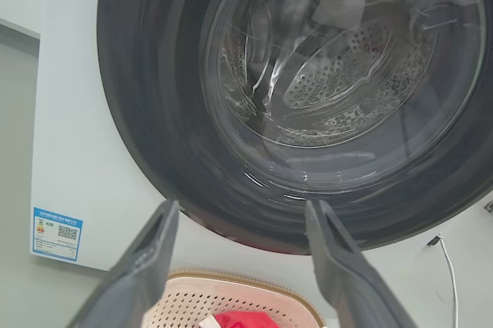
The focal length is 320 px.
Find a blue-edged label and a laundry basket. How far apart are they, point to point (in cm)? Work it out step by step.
Blue-edged label: at (55, 227), depth ~ 48.4 cm
Laundry basket: at (202, 293), depth ~ 50.3 cm
Offset in the image plane ~ 24.5 cm
Depth offset = 50.3 - 48.4 = 1.9 cm
Distance = sqrt(offset in the image plane**2 + depth offset**2) = sqrt(24.5**2 + 1.9**2) = 24.6 cm
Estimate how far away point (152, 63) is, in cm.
30.9
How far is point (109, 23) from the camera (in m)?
0.280
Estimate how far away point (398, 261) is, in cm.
55.8
